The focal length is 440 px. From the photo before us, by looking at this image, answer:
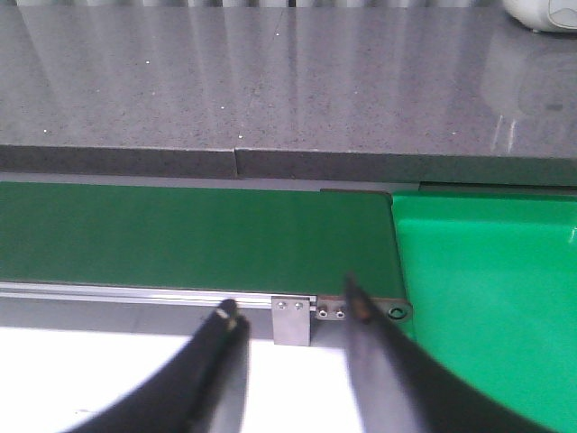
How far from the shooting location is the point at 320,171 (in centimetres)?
53.2

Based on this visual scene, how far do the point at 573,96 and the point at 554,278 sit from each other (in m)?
0.286

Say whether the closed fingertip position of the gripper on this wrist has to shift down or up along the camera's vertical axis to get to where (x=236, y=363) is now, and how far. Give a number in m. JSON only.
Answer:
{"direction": "down", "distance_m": 0.034}

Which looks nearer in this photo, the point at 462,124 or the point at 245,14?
the point at 462,124

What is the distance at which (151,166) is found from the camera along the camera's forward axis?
1.785 ft

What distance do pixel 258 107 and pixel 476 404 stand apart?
1.877 feet

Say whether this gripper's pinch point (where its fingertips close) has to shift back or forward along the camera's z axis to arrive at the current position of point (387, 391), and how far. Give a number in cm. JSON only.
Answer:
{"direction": "back", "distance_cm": 1.9}

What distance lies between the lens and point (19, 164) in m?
0.559

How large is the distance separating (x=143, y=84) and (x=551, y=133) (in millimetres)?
563

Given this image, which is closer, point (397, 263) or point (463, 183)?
point (397, 263)

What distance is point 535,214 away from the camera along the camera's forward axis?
1.768 ft

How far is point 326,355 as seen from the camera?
415 mm

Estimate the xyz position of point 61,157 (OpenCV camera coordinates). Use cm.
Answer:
(-27.4, -6.0, 54.7)

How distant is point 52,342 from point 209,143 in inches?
10.49

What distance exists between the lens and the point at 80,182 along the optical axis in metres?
0.566

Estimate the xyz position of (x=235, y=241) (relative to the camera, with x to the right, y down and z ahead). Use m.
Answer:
(-0.049, 0.034, 0.433)

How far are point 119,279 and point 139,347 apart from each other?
75mm

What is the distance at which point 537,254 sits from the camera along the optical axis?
510 millimetres

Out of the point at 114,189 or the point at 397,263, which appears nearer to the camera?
the point at 397,263

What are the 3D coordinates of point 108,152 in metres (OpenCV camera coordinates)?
(-0.213, -0.065, 0.536)

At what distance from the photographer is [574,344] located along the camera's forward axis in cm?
41.6

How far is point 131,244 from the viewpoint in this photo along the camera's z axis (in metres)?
0.433

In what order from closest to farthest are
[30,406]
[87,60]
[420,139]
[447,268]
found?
[30,406], [447,268], [420,139], [87,60]

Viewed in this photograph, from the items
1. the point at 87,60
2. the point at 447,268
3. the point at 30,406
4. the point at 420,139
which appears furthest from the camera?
the point at 87,60

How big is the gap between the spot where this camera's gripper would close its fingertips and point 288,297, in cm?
27.0

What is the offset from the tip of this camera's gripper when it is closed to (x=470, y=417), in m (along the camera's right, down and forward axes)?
(0.023, -0.002, -0.053)

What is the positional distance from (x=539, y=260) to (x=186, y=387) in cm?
51.9
